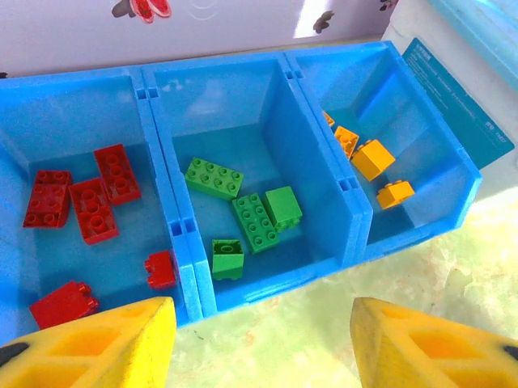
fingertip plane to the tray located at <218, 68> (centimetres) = 27.9
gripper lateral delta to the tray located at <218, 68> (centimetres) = left 4.8
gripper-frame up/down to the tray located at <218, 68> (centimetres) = up 2.6
